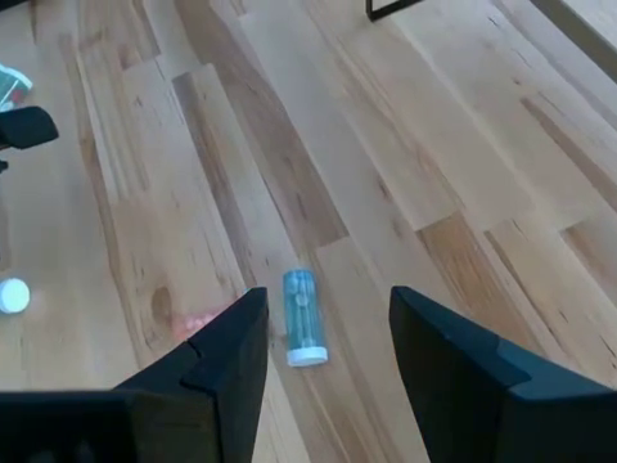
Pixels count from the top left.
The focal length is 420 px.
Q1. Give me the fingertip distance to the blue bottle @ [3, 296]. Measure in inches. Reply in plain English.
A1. Straight-line range from the fingertips to the blue bottle @ [3, 296]: 12.4 inches.

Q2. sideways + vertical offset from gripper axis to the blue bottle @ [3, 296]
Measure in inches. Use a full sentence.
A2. In the end effector's frame, pointing the fingers straight at the blue bottle @ [3, 296] calls for a shift of 9.3 inches left and 4.0 inches down.

